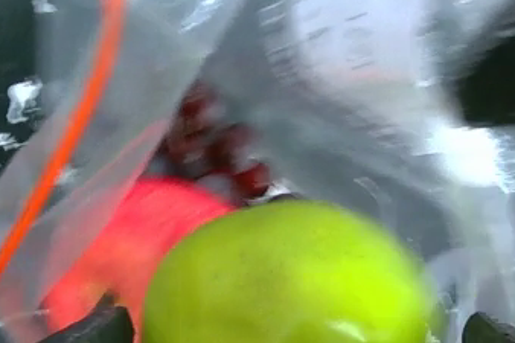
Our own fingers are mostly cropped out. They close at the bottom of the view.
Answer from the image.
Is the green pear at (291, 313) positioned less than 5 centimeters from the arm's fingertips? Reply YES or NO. YES
